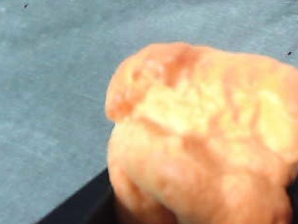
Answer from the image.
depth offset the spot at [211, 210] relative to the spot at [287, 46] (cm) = -21.0
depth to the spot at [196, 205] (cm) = 8.2
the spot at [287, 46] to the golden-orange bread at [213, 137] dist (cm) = 22.6
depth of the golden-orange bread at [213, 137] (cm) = 8.8
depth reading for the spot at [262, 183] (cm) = 8.5
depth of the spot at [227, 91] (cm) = 8.9
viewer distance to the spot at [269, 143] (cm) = 8.8
